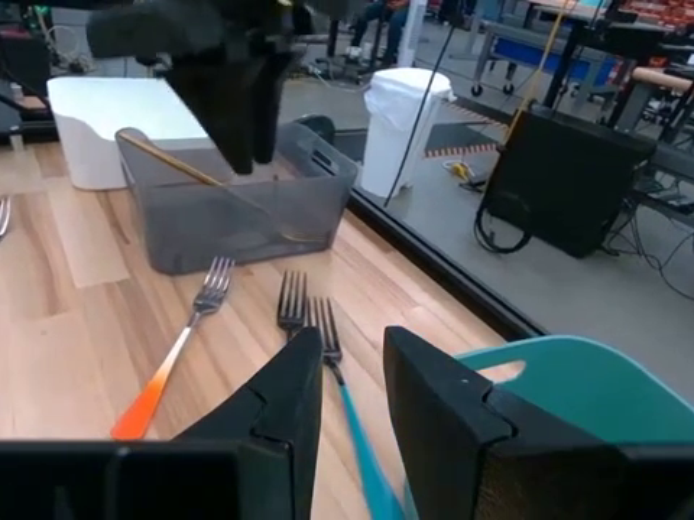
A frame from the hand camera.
<question>Judging by depth only, is the point at (670, 208) nearer to the viewer than the point at (227, 113)? Reply YES or NO.</question>
<answer>NO.</answer>
<question>How far back from the lens is the point at (631, 252) (m)? Number only.</question>
<answer>2.44</answer>
<question>Tell me how far into the scene the point at (77, 474) sits, measured from the camera. Report lengths in m. Number only.</question>
<answer>0.03</answer>
